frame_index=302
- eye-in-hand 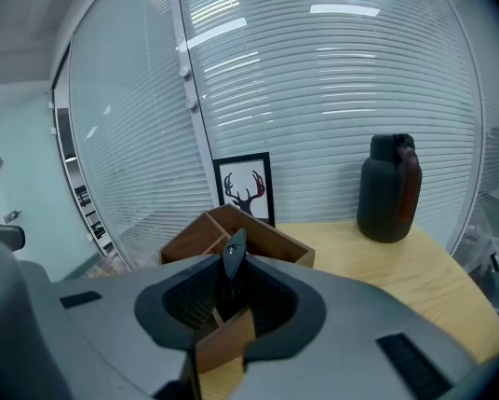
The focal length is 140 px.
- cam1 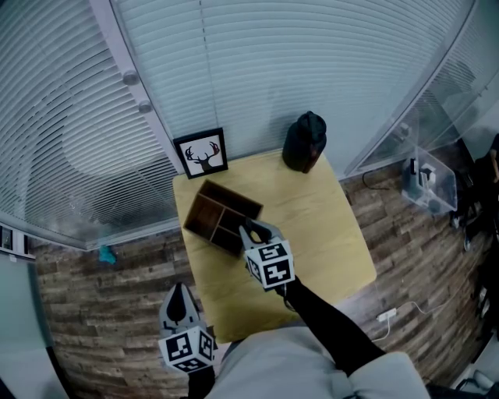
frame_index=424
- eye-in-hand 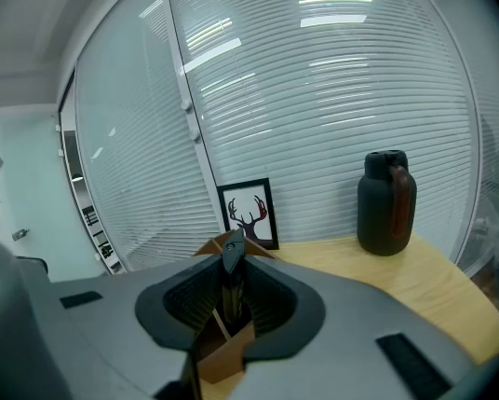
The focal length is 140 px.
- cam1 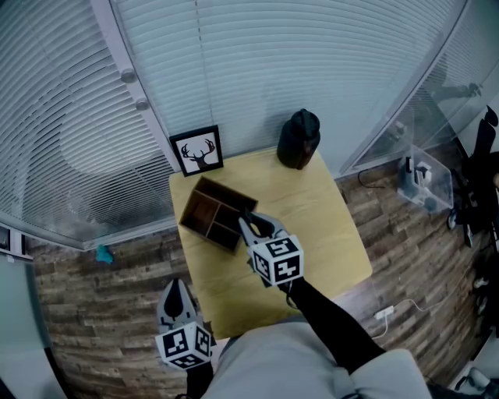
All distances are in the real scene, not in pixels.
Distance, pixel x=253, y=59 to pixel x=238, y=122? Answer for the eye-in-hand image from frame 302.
My estimate is 17.9 cm.
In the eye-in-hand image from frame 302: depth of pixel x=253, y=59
The depth is 26.4 cm.
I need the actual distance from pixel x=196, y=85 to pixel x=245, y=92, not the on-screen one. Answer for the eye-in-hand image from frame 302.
Around 14.0 cm.
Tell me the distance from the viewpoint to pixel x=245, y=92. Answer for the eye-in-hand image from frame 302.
Somewhere near 30.7 cm.
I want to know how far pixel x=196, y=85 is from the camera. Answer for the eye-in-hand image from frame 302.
29.6 cm or so.
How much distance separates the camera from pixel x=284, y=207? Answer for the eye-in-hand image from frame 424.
The camera is 41.7 cm from pixel x=284, y=207.
